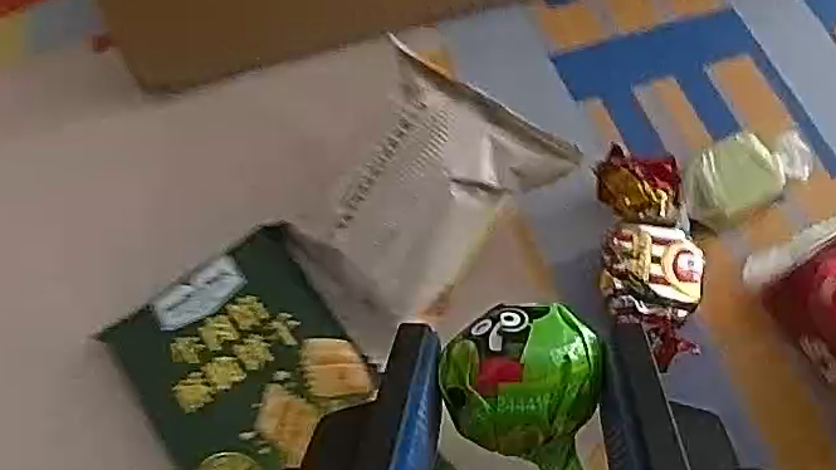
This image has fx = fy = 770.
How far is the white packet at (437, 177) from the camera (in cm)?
16.1
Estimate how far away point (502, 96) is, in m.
0.21
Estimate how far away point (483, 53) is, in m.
0.21
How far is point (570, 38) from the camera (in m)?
0.22
